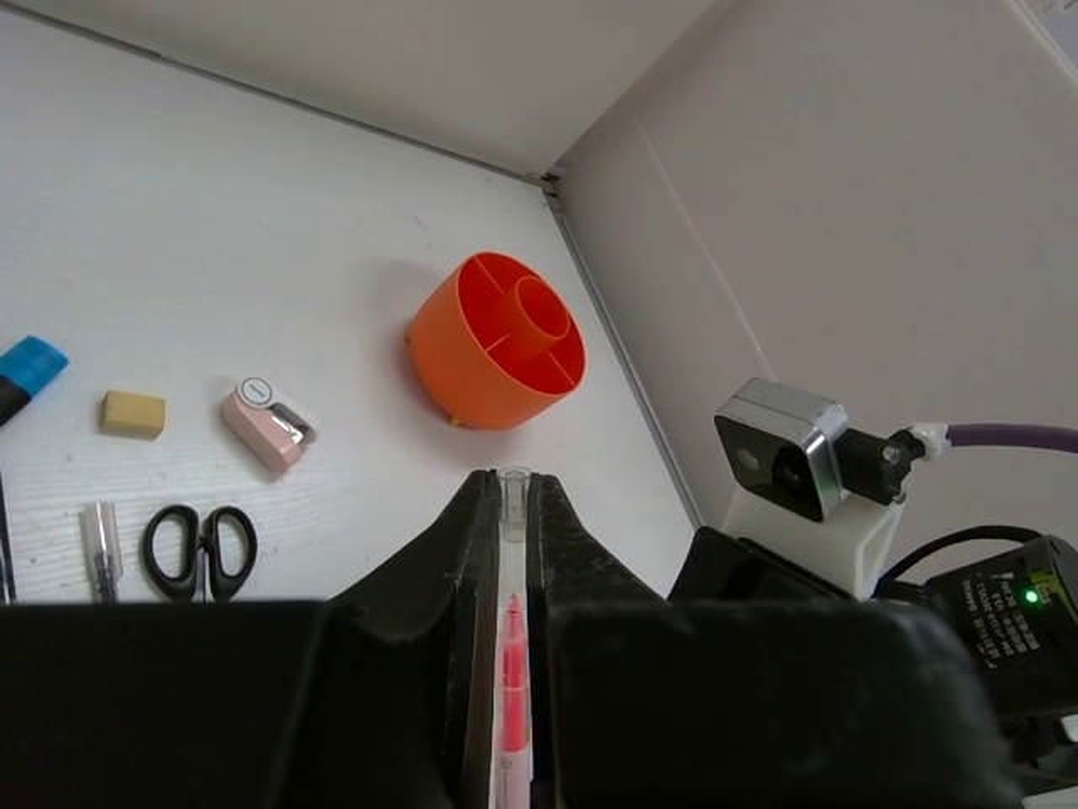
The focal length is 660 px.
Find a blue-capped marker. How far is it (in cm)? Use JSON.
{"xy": [31, 363], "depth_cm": 37.0}
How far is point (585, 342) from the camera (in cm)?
82.3
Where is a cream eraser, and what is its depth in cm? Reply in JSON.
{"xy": [128, 413], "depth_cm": 39.8}
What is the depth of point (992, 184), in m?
0.645
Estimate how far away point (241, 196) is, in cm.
55.3
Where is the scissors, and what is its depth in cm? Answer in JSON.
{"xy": [199, 557], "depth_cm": 39.5}
